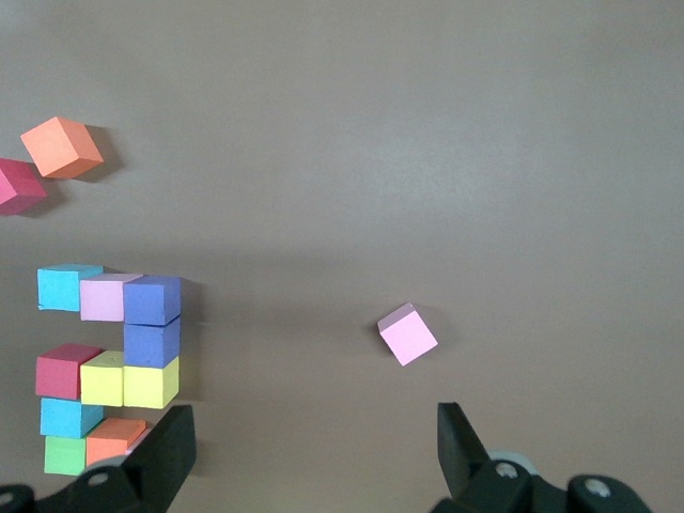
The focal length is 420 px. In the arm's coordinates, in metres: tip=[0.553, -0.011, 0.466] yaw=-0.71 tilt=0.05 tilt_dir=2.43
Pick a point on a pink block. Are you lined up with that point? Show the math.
Pink block: pixel (404, 331)
Where the gripper would land: (349, 261)
Error right in the image: about 0.078 m
Error up in the image: about -0.091 m
Image right, in the arm's axes = (cos(yaw), sin(yaw)) = (cos(-0.71), sin(-0.71)) = (0.758, -0.652)
Image up, in the arm's axes = (-sin(yaw), cos(yaw)) = (0.652, 0.758)
Move = error right * image right + error up * image up = 0.078 * (0.758, -0.652) + (-0.091) * (0.652, 0.758) = (0.000, -0.120) m
New position = tip + move = (0.553, -0.011) + (0.000, -0.120) = (0.553, -0.131) m
Distance to move = sqrt(0.000^2 + (-0.120)^2) = 0.120 m
Lined up (within 0.02 m)? 0.120 >= 0.02, so no
